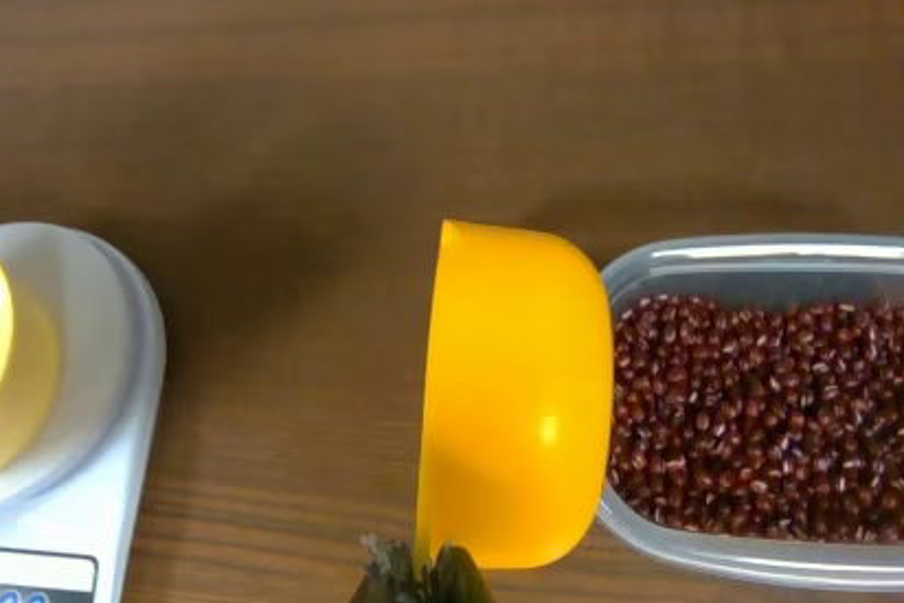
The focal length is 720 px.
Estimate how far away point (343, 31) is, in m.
0.426
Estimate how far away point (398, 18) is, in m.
0.422
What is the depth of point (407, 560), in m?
0.087
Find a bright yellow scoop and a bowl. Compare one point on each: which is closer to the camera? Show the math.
Bright yellow scoop: at (518, 382), depth ≈ 10.2 cm
Bowl: at (773, 272), depth ≈ 26.8 cm
Compare the depths: 10.2 < 26.8
Closer to the camera: bright yellow scoop
